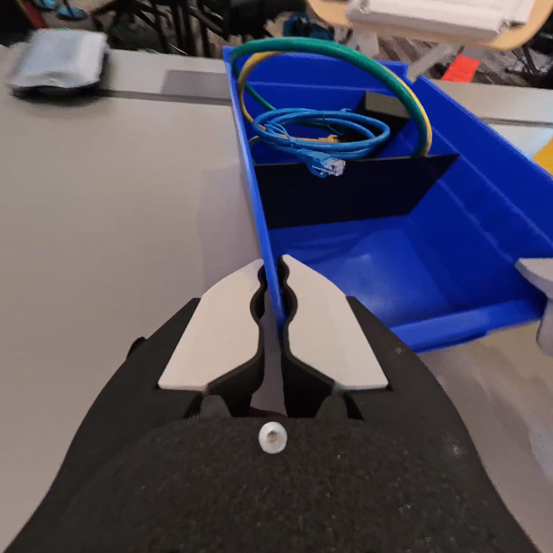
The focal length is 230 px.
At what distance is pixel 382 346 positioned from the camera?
0.074m

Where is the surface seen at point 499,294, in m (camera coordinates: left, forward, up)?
(-0.186, 0.194, -0.015)

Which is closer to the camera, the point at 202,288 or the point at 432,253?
the point at 202,288

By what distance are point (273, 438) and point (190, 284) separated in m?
0.191

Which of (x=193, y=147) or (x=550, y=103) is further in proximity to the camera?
(x=550, y=103)

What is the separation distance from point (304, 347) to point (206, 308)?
40 mm

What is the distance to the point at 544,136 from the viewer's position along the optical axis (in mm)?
447

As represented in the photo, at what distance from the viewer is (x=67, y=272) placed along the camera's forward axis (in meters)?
0.216

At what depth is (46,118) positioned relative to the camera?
0.326m

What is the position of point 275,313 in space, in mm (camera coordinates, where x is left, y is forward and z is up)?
(0, 109, -18)

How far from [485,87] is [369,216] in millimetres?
607

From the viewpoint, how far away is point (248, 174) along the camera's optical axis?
0.455 ft

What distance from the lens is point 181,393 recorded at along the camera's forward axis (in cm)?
6.1

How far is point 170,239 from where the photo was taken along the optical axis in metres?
0.246

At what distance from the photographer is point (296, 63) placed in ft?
0.756

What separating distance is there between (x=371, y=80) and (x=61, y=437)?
0.424 m

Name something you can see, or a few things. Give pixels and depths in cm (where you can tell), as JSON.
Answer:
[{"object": "coiled blue cord", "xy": [323, 131]}, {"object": "blue bin", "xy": [448, 326], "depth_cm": 14.4}, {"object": "green cord", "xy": [359, 56]}, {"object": "black divider", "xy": [344, 191], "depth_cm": 21.5}, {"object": "grey counter", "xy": [119, 209], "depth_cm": 25.9}]

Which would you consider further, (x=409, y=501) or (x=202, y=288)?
(x=202, y=288)
